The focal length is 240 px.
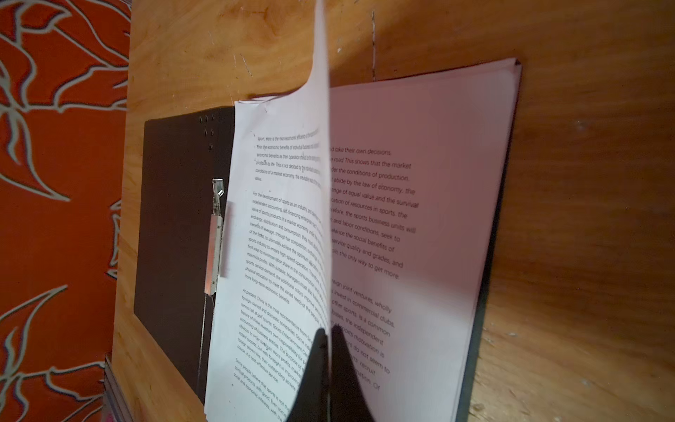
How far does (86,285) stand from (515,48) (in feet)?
2.442

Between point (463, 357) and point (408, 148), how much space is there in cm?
10.3

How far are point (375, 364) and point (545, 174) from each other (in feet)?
0.417

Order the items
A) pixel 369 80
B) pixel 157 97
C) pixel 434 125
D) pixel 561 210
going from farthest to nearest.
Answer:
1. pixel 157 97
2. pixel 369 80
3. pixel 434 125
4. pixel 561 210

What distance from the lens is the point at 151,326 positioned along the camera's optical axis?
362mm

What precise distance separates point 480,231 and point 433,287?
0.035m

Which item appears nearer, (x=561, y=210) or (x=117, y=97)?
(x=561, y=210)

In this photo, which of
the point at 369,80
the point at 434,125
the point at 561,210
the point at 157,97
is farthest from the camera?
the point at 157,97

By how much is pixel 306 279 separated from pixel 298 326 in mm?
36

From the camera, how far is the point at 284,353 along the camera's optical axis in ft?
0.618

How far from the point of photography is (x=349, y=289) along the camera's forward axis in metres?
0.154

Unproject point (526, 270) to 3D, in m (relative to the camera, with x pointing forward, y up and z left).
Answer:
(0.104, -0.028, -0.087)

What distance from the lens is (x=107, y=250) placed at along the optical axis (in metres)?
0.515

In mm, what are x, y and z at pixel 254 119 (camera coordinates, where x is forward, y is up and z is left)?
(217, 73, 68)

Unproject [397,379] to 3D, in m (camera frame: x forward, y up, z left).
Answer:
(0.133, -0.093, -0.038)

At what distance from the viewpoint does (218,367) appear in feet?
0.787

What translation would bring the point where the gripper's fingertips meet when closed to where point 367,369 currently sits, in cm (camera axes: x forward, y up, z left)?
(5.0, -4.5, -2.4)

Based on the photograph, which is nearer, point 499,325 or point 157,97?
point 499,325

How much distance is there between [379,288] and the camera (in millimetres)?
140

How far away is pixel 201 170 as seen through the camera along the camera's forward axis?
10.91 inches

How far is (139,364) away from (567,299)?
56.1 cm

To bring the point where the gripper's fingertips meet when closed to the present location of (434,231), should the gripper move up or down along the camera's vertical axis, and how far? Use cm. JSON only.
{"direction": "up", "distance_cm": 3.7}

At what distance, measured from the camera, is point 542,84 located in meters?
0.102

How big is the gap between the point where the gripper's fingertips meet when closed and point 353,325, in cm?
6.4

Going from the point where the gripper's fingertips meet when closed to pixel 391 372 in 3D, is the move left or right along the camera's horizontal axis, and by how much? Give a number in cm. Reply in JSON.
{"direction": "right", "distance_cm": 3.7}

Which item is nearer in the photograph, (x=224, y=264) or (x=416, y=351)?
(x=416, y=351)

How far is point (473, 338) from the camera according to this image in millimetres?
114
